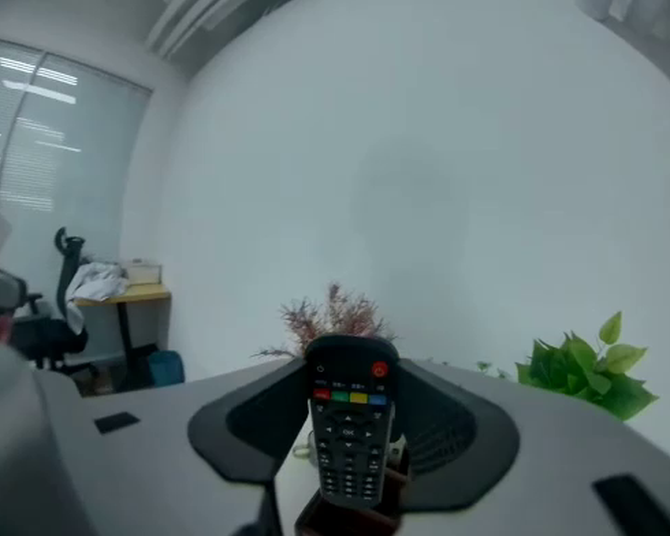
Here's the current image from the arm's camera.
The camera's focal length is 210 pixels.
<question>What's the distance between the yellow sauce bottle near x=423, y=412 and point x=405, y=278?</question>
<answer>I can't spot any yellow sauce bottle.</answer>
<question>More than 0.2 m between the camera and the remote control near x=349, y=439? Write 1 for yes and 0 for no.</question>
<answer>0</answer>
